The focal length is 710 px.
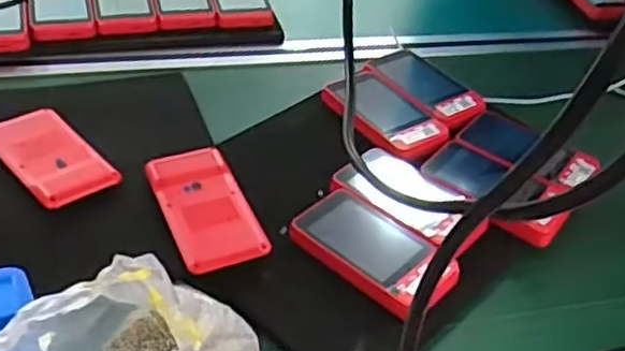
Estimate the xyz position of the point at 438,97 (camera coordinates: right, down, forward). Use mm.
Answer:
(121, -75, 673)

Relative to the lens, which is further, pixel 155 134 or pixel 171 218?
pixel 155 134

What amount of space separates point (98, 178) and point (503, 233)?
0.319 metres

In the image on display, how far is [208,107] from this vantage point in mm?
662

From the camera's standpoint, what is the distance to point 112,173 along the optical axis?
1.806 feet

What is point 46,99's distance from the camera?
0.630 meters

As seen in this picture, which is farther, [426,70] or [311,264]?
[426,70]

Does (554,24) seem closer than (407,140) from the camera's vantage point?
No

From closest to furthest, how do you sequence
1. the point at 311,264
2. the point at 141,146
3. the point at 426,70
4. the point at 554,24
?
the point at 311,264 < the point at 141,146 < the point at 426,70 < the point at 554,24

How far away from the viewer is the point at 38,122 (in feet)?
1.965

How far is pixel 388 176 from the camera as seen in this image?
1.899 ft

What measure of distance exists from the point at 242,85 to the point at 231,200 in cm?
18.6

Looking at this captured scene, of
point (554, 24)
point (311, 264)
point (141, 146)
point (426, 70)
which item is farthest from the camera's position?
point (554, 24)

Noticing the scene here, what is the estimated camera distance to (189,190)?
1.804 ft

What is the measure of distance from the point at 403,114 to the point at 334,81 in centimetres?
8.2

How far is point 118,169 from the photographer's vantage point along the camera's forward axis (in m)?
0.565

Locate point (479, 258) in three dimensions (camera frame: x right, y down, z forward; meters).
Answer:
(0.128, 0.063, 0.537)

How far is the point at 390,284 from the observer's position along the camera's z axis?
19.53 inches

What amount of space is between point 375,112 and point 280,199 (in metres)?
0.142

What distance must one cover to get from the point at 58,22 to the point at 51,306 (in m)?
0.465

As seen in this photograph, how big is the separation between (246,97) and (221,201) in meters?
0.169

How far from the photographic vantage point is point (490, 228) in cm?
55.7

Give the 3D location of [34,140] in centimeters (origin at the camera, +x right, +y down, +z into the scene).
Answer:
(-22.4, -2.9, 57.9)
